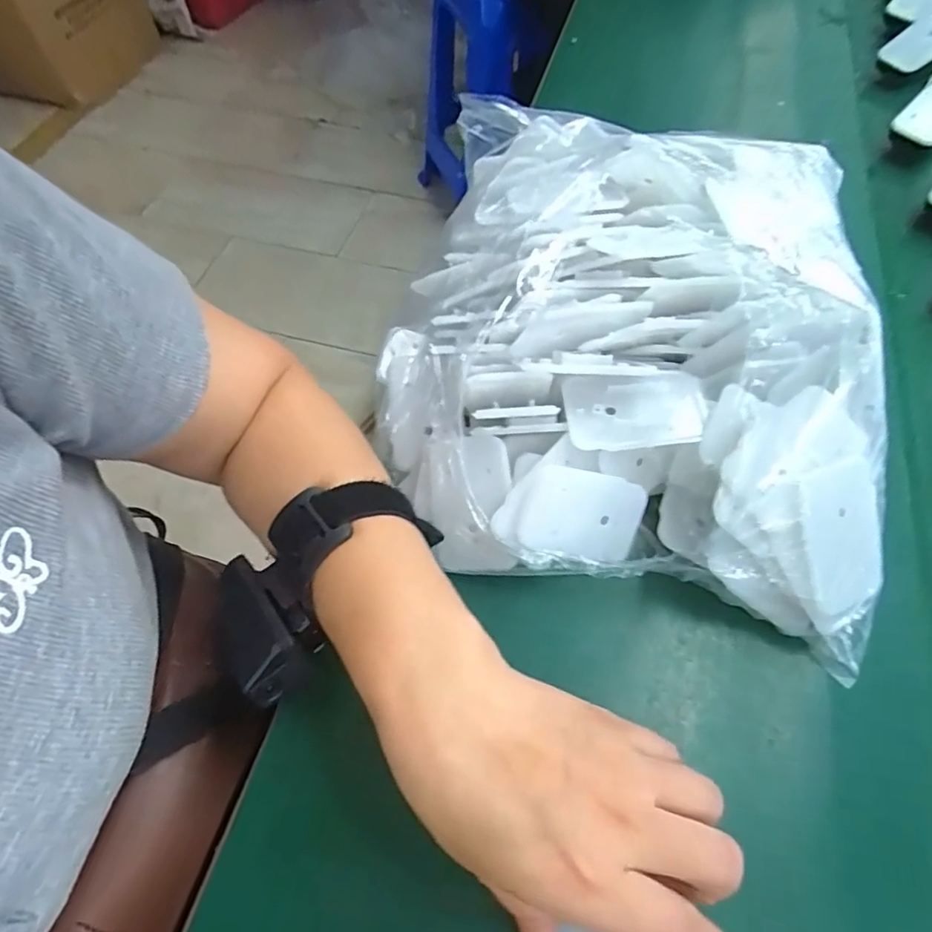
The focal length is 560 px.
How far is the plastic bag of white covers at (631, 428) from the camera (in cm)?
31.3
